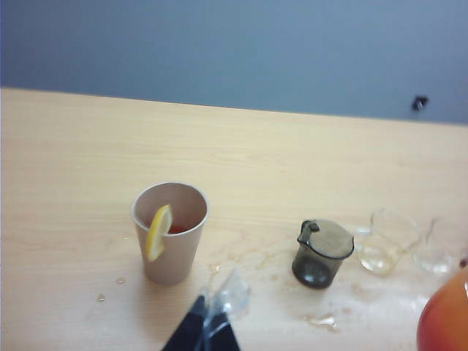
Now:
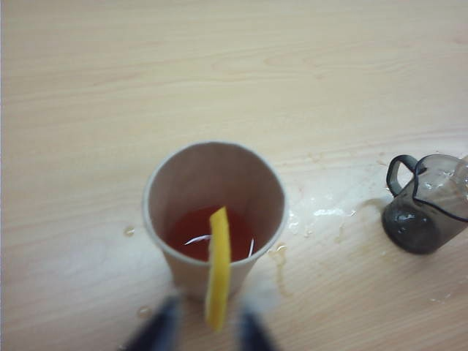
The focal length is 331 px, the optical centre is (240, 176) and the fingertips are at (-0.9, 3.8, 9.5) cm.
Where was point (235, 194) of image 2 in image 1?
[188, 215]
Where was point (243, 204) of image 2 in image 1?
[191, 220]
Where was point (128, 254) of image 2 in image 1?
[121, 249]
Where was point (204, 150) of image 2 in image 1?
[174, 187]
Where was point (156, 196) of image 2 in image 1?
[141, 205]
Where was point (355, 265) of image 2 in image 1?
[263, 284]
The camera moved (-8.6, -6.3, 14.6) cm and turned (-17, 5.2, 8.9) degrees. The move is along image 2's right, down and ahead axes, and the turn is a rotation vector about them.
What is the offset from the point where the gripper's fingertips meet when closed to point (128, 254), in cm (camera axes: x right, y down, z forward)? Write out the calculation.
Match in image 1: (121, 249)
Lens distortion: small
Without the rotation = (121, 249) rotated by (17, -5.2, -8.9) degrees = (95, 171)
Shift in y = 171 - 254 = -83 px
Pixels from centre = 171 - 176 = -5 px
Depth = (focal length * move down - pixels from centre * move ahead) / shift = (331 * (-6.3) - (-5) * 14.6) / (-83) = (-2085.3 - (-73)) / (-83) = -2012.3 / (-83) = 24.2 cm
Right of the camera = (x - centre x) * depth / focal length = (128 - 240) * 24.2 / 331 = -8.2 cm
Down from the camera = (y - centre y) * depth / focal length = (254 - 176) * 24.2 / 331 = 5.7 cm
Offset = (right, down, depth) - fingertips = (-8.2, 5.7, 24.2) - (-0.9, 3.8, 9.5) = (-7.3, 1.9, 14.7) cm
If I closed now, would that point be between the fingertips? no
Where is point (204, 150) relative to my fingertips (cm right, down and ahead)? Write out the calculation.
Match in image 1: (174, 187)
Lens distortion: small
Without the rotation = (174, 187) rotated by (17, -5.2, -8.9) degrees = (134, 99)
Shift in x = 134 - 204 = -70 px
Pixels from centre = 134 - 240 = -106 px
Depth = (focal length * move right - pixels from centre * move ahead) / shift = (331 * (-8.6) - (-106) * 14.6) / (-70) = (-2846.6 - (-1547.6)) / (-70) = -1299 / (-70) = 18.6 cm
Right of the camera = (x - centre x) * depth / focal length = (204 - 240) * 18.6 / 331 = -2.0 cm
Down from the camera = (y - centre y) * depth / focal length = (150 - 176) * 18.6 / 331 = -1.5 cm
Offset = (right, down, depth) - fingertips = (-2.0, -1.5, 18.6) - (-0.9, 3.8, 9.5) = (-1.1, -5.3, 9.1) cm
If I closed now, would that point be between the fingertips? no
